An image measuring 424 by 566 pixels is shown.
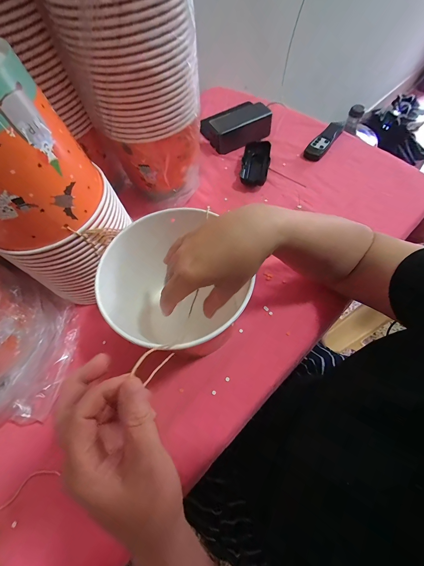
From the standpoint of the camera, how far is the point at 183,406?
320 mm

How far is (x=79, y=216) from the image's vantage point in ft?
0.91

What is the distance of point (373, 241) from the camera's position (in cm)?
30.2

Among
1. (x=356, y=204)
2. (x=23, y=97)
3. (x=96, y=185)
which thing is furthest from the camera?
(x=356, y=204)

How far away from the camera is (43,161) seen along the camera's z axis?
0.23 metres

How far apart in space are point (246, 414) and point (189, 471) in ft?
0.29

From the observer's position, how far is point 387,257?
300 millimetres

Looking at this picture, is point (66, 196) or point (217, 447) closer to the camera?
point (66, 196)

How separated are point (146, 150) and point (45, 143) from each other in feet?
0.58

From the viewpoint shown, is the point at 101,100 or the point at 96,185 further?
the point at 101,100

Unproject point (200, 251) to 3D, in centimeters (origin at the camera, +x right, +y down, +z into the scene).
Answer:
(-1.0, -2.6, 21.1)

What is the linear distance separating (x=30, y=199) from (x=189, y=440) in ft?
1.02

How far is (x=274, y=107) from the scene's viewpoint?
1.946 ft

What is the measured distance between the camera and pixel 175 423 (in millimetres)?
309

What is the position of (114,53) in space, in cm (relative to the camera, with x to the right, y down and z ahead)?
(-11.0, -25.8, 28.1)

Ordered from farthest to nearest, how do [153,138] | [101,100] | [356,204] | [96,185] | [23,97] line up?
1. [356,204]
2. [153,138]
3. [101,100]
4. [96,185]
5. [23,97]

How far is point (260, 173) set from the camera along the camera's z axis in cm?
48.0

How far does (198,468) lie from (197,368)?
0.11m

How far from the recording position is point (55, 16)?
0.27 m

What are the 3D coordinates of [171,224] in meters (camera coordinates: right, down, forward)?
(-0.048, -0.069, 0.296)

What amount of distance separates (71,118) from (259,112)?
1.182 ft

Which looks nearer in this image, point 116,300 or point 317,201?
point 116,300

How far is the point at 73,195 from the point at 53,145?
47mm
